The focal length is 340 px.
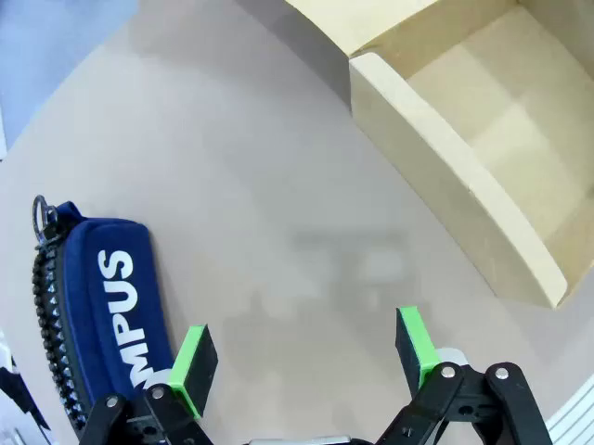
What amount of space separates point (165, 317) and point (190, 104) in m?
0.192

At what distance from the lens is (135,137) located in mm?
291

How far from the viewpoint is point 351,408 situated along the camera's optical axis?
0.772ft

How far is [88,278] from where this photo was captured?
0.194 m

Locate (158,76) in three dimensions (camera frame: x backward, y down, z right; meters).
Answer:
(-0.296, -0.152, -0.141)

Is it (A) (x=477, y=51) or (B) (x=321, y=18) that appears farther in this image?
(A) (x=477, y=51)

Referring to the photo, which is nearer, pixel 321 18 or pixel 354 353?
pixel 321 18

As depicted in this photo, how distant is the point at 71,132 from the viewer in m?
0.307

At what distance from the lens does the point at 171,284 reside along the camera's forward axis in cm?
26.8

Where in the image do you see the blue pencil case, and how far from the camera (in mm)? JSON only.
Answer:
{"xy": [110, 305], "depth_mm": 209}

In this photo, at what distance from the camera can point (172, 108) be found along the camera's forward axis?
288 millimetres

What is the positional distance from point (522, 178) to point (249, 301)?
24.5 cm

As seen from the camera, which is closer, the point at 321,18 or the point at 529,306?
the point at 321,18

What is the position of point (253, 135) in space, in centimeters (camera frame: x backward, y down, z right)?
(-27.1, -7.6, -3.7)

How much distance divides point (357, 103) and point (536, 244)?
14.6 centimetres

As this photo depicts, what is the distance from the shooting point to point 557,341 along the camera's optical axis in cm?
21.2

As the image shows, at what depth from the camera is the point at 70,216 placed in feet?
0.692

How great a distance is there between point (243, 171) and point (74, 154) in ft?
0.665
